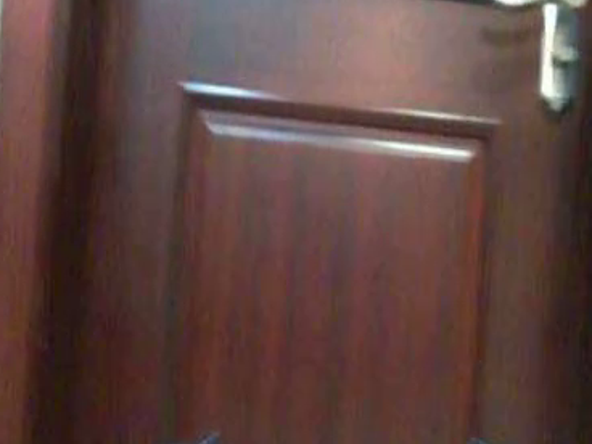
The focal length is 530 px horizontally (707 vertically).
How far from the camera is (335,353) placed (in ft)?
2.292

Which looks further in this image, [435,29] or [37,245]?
[435,29]

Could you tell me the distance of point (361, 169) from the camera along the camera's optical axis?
71.6 centimetres

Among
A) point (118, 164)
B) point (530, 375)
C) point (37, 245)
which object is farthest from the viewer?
point (118, 164)

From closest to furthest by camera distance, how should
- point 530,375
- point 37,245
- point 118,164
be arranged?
point 37,245, point 530,375, point 118,164

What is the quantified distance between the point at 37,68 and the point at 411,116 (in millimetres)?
466

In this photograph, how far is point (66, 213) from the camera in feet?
2.165

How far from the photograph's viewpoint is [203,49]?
739 mm

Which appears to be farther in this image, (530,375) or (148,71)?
(148,71)

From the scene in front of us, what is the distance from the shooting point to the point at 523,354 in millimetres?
684

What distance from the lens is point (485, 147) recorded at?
0.710 m

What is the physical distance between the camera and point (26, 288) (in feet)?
1.988

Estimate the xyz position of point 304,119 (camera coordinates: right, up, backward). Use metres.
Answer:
(0.014, 0.104, -0.725)

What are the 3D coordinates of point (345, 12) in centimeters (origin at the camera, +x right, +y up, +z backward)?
(6.9, 21.6, -73.5)

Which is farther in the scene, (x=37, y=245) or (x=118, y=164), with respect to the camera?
(x=118, y=164)

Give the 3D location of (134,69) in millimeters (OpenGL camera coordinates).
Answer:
(-221, 155, -740)

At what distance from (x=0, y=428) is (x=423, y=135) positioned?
0.588 meters

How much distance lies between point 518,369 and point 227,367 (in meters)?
0.395

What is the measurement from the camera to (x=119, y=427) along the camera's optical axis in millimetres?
701

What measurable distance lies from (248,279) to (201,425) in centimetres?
16.2

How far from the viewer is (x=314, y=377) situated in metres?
0.698

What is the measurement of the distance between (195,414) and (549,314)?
0.491 m

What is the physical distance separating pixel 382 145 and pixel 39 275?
1.463ft
